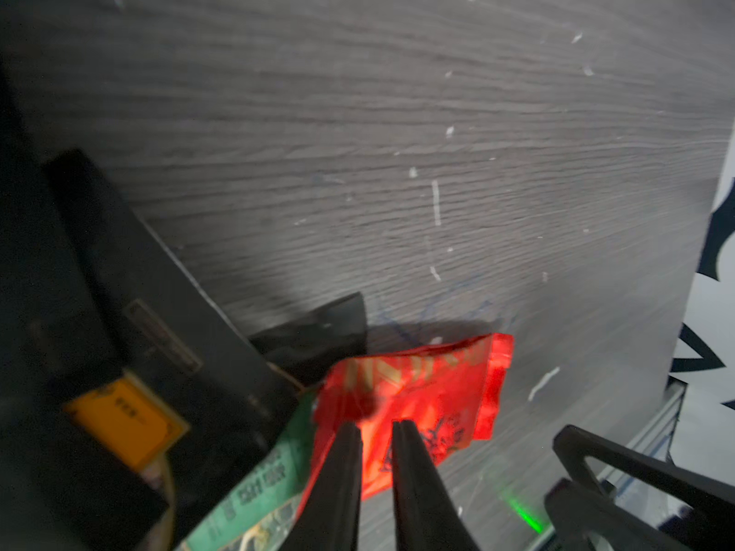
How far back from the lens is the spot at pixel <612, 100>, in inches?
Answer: 6.4in
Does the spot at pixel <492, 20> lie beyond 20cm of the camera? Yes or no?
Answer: No
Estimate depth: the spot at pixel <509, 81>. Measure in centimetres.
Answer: 12.0cm
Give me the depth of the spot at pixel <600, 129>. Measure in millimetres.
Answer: 163mm
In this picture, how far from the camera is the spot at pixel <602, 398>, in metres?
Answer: 0.268m
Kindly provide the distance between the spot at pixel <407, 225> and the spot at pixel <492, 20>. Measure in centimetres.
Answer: 7.5cm
